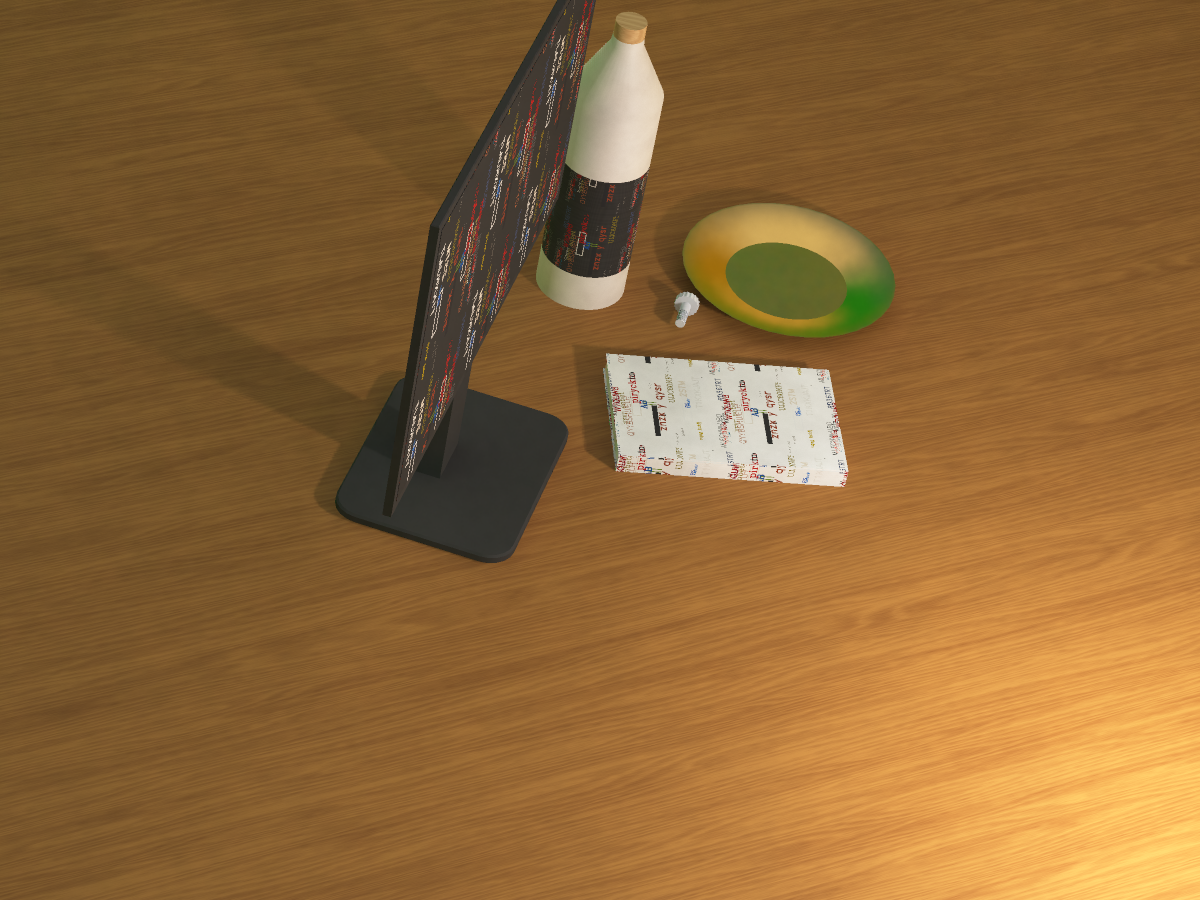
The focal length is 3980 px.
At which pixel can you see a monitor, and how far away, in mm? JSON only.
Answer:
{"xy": [458, 303], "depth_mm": 3375}

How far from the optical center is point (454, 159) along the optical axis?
4.028 m

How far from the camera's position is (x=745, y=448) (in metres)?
3.721

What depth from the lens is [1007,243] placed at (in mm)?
4070

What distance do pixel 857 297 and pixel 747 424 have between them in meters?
0.261

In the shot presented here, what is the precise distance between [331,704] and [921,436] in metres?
0.712

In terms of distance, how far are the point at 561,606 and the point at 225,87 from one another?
31.69 inches

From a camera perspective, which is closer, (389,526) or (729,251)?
(389,526)

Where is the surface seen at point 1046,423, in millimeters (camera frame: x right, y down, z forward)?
(433, -26, 3853)

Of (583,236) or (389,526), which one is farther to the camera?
(583,236)

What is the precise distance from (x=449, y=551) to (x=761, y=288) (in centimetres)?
53.4

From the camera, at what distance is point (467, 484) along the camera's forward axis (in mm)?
3633

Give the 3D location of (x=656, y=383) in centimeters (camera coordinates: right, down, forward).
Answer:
(5.4, -6.3, 377.4)

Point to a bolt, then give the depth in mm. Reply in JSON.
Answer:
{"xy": [685, 307], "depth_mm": 3874}

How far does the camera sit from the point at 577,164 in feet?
12.380

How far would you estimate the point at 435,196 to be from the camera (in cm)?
397.5

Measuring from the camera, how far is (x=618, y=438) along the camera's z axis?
3.703 meters

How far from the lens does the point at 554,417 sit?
3726 mm

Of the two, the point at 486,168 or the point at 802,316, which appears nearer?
the point at 486,168
